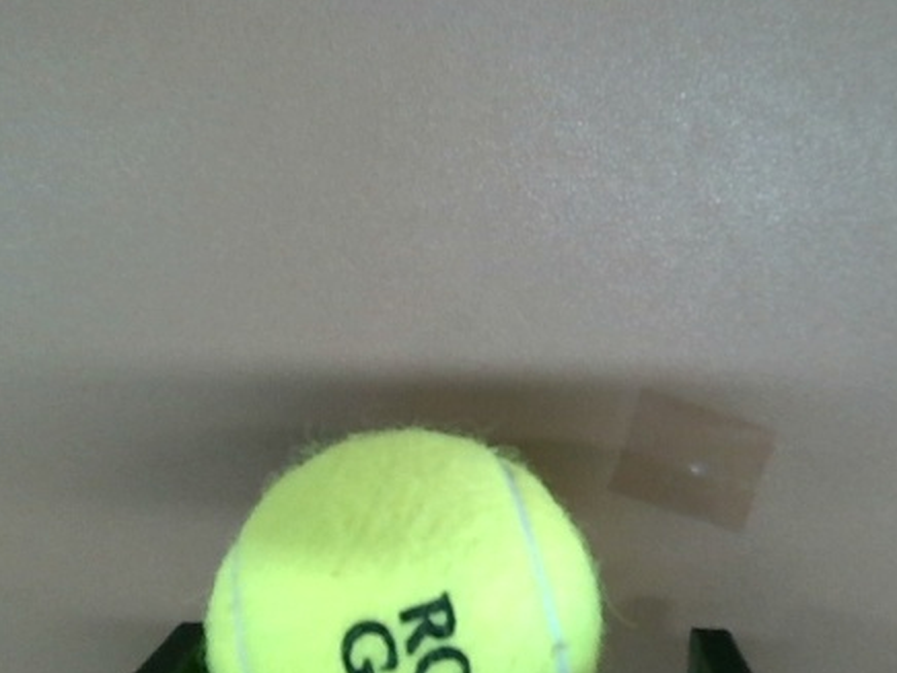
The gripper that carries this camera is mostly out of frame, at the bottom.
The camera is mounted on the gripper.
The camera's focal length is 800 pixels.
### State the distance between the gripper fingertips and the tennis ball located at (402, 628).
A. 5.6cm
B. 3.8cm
A.

